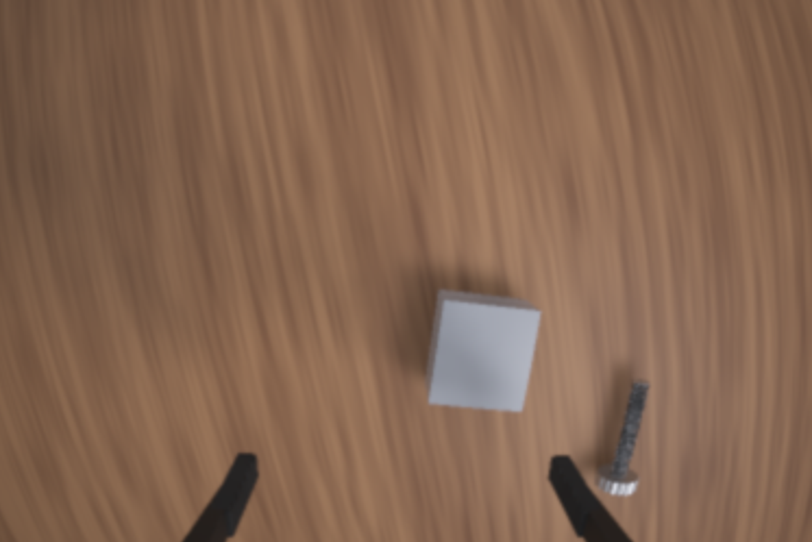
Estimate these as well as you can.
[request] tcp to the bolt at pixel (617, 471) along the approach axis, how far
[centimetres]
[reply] 4.3 cm
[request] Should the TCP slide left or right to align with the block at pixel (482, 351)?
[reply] right
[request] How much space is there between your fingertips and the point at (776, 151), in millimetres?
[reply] 209 mm
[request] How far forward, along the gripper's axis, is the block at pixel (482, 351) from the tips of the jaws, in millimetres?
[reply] 35 mm
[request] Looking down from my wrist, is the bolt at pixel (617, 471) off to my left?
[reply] no
